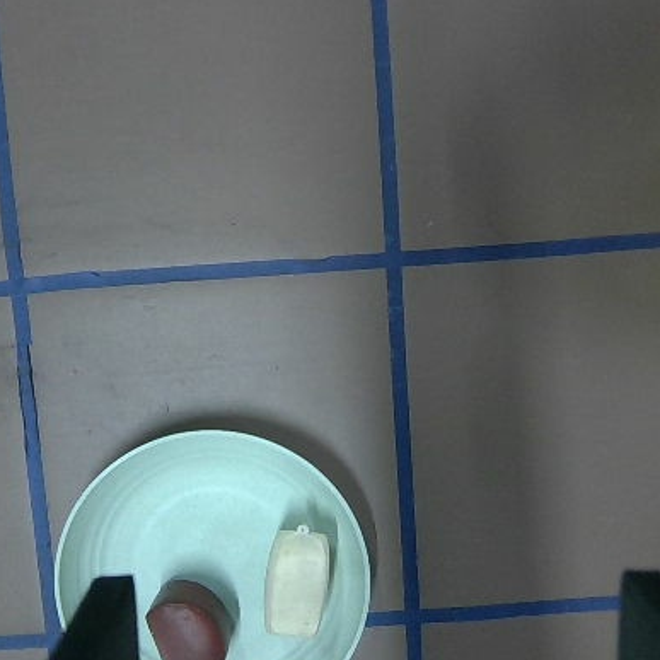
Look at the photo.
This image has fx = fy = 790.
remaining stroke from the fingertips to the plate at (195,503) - 13.7 in
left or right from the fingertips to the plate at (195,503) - Left
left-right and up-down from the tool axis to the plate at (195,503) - 3.5 in to the left and 4.2 in down
